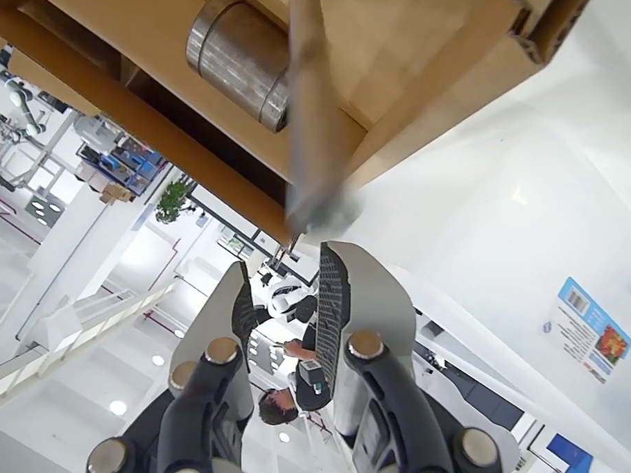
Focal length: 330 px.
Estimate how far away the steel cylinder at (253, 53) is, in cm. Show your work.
Actual span ≈ 5.4 cm
Edge pixels: (223, 94), (278, 22)
Apparent span = √((278 − 223)² + (94 − 22)²) = 91 px
Distance from the camera = focal length × actual span / apparent span = 330 × 5.4 / 91 = 19.6 cm
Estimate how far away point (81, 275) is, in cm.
488.7
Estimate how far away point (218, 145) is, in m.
0.275
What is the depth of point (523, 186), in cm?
14.0
